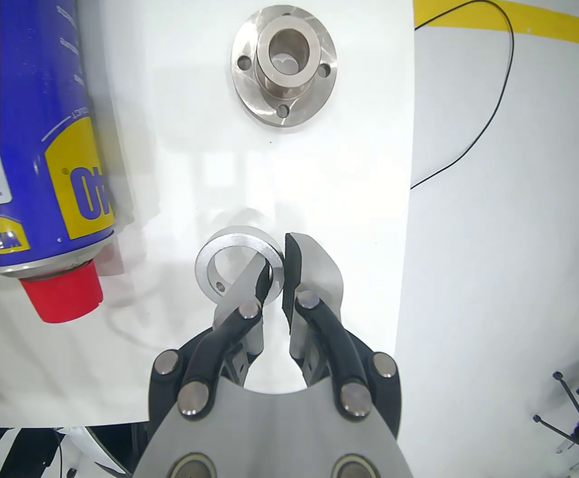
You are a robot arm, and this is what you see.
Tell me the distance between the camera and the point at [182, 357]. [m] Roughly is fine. approx. 0.07 m
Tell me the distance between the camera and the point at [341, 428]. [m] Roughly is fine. approx. 0.06 m
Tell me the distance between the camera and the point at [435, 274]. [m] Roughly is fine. approx. 0.84 m
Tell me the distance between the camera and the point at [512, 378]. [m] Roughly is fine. approx. 1.11 m
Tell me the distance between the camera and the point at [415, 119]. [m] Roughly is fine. approx. 0.67 m
